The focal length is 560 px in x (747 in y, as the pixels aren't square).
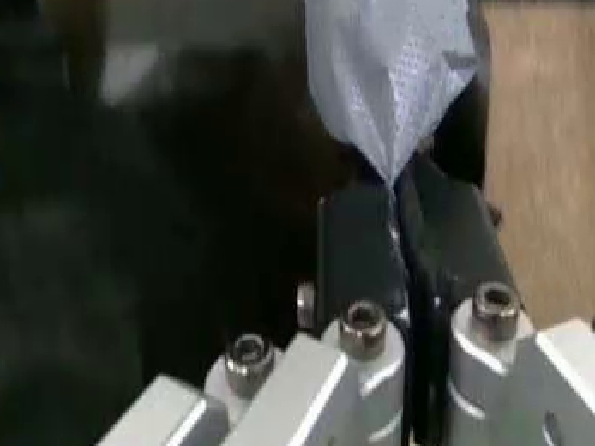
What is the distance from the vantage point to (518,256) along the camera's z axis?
0.499m

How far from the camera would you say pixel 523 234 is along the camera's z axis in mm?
505

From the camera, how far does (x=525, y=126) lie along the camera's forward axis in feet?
1.769

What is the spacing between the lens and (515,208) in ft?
1.689
